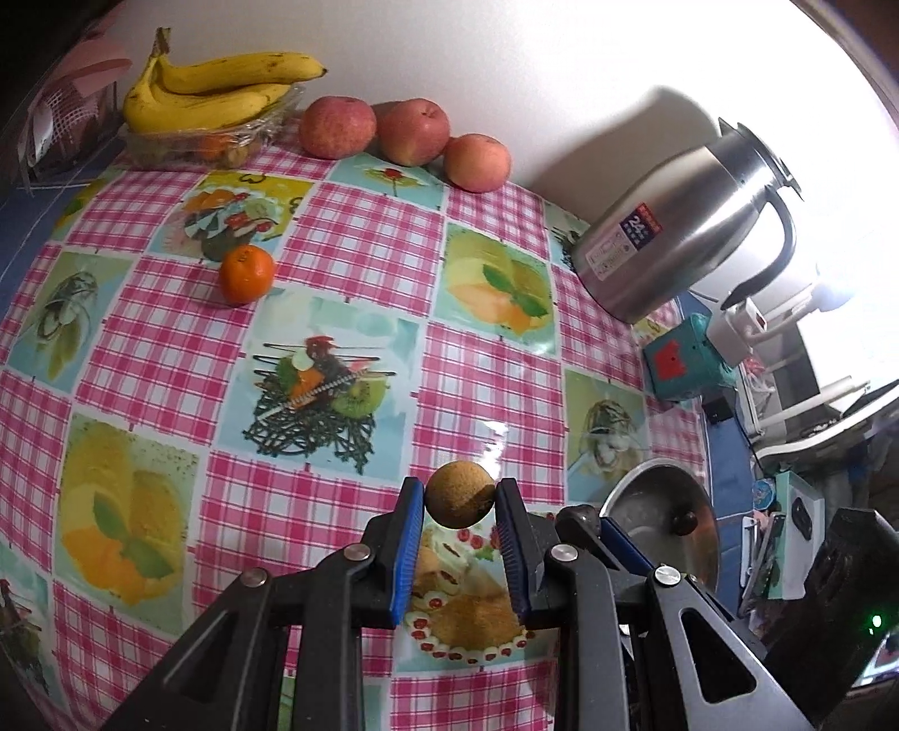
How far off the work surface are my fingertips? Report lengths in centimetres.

8.3

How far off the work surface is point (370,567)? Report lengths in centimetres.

11.9

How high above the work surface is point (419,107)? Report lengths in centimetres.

6.4

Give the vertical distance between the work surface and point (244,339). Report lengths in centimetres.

0.0

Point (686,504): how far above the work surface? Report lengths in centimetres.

1.6

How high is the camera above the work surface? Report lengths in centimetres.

20.7

